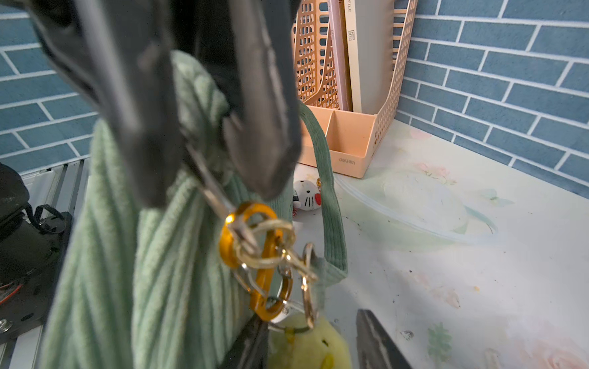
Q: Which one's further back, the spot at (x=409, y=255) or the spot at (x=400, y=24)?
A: the spot at (x=400, y=24)
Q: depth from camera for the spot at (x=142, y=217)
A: roughly 2.5 in
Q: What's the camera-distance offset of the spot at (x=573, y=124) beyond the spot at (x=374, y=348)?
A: roughly 11.3 in
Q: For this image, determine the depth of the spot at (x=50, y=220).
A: roughly 13.8 in
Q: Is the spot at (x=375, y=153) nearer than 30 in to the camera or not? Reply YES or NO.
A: YES
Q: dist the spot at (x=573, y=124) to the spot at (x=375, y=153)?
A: roughly 12.6 in
